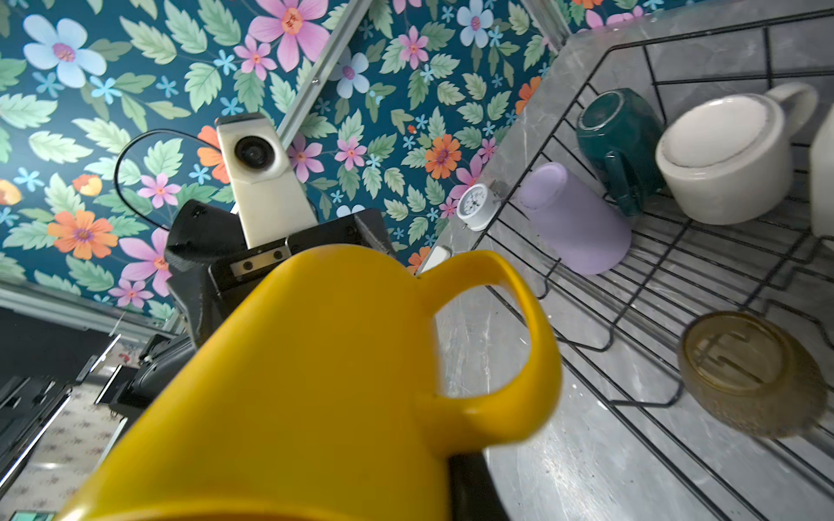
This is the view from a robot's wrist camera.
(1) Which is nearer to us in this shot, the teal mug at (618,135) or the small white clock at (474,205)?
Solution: the teal mug
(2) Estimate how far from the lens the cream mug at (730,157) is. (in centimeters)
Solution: around 23.7 cm
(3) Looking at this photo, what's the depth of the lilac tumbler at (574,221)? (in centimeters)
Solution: around 31.1 cm
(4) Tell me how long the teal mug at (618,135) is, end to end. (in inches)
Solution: around 4.9 in
